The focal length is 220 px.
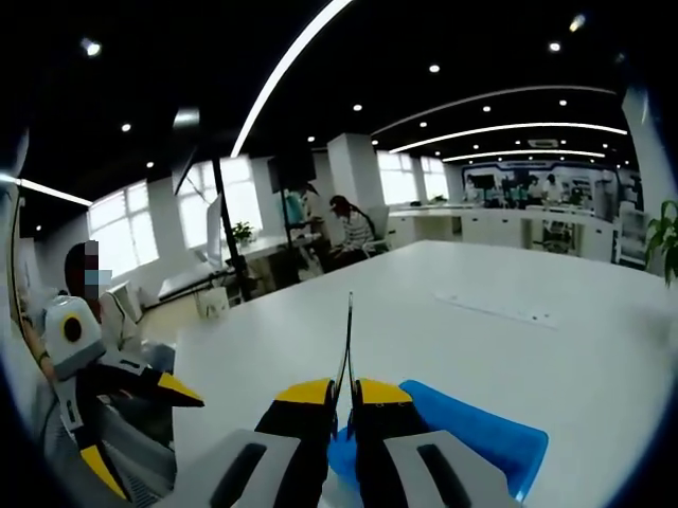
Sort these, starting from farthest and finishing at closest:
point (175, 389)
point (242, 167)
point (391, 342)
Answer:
1. point (242, 167)
2. point (391, 342)
3. point (175, 389)

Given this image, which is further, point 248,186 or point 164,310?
point 248,186

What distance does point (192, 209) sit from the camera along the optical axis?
11.098ft

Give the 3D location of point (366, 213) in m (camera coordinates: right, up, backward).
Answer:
(0.259, 0.623, -2.320)

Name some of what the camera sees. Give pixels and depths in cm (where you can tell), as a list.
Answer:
- container (481,430): 13.5 cm
- tweezers (346,337)

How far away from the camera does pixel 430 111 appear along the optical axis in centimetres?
291.9

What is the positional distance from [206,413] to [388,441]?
0.320 metres

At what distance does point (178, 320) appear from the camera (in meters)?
2.449

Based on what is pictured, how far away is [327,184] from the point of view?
15.296ft

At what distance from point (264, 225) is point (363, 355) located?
4.346 m

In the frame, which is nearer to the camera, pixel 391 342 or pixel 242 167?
pixel 391 342

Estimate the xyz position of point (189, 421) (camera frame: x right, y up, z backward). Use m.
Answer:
(-0.221, -0.218, -0.209)

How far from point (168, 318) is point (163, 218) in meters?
1.892

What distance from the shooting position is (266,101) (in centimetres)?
201.8

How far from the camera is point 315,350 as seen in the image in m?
0.373

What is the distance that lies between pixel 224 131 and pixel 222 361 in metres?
3.811

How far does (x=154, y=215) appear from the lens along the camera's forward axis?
2942 mm

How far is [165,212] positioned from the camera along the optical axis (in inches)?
121.13
